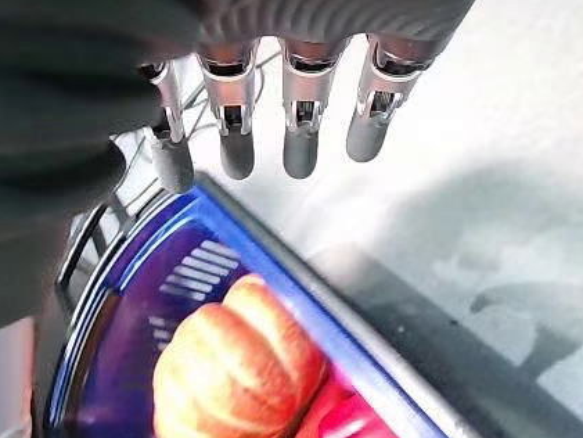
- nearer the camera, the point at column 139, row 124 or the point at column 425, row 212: the point at column 139, row 124
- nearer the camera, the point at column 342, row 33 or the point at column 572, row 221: the point at column 342, row 33
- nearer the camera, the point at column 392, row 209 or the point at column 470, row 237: the point at column 470, row 237
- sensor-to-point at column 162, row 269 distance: 50 centimeters
